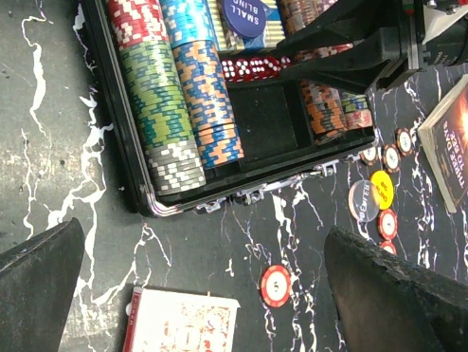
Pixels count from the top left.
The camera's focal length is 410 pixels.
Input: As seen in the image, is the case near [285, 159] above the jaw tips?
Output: Yes.
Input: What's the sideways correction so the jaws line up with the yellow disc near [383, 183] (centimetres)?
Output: Close to 22.7 centimetres to the right.
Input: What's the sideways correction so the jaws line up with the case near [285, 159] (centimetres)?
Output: Close to 7.6 centimetres to the right.
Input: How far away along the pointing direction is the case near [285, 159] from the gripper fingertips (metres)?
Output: The case near [285, 159]: 0.179 metres.
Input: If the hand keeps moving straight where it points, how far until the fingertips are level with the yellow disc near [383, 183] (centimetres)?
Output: Around 24.8 centimetres forward.
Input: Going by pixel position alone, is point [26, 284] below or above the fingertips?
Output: In the photo, point [26, 284] is below the fingertips.
